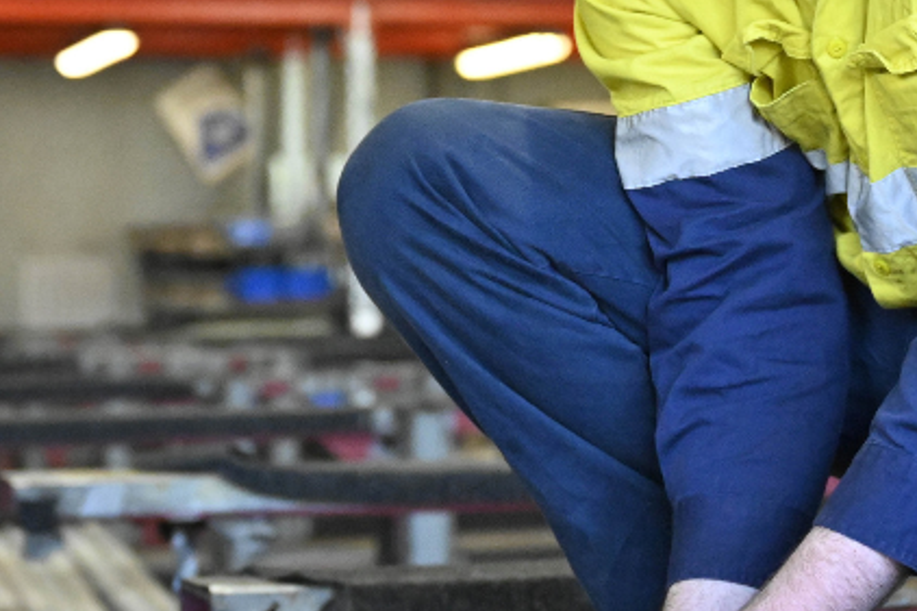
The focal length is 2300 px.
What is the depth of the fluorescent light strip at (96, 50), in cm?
928.1
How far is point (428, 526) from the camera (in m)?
4.26
